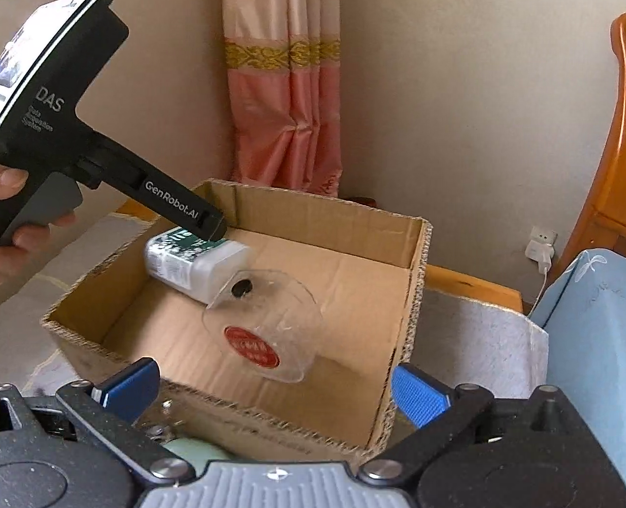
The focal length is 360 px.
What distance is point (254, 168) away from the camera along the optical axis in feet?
2.555

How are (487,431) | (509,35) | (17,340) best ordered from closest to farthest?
(487,431), (17,340), (509,35)

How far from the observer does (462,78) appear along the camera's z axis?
0.789 m

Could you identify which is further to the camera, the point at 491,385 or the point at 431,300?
the point at 431,300

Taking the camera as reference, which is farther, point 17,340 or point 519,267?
point 519,267

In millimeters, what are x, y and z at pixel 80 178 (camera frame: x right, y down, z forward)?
(-109, -38, 144)

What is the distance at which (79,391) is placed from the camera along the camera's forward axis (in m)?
0.074

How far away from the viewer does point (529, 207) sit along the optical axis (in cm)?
89.8

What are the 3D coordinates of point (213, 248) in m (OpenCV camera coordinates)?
(-0.086, -0.006, 0.305)

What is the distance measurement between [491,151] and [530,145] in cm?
11.5

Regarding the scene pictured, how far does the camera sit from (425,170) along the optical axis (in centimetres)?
97.0

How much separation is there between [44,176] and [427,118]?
0.926 meters

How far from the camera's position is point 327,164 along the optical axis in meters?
0.839

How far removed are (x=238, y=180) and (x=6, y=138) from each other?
2.457ft

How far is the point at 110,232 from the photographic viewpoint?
1.374ft

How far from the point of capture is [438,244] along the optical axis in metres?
1.080

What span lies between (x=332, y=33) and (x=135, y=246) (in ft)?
2.013

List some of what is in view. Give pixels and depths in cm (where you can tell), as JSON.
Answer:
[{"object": "grey cloth", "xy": [474, 335], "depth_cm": 32.2}, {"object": "tub", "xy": [191, 262], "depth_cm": 29.0}, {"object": "red label", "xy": [252, 348]}, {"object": "box", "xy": [329, 218], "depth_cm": 37.1}]
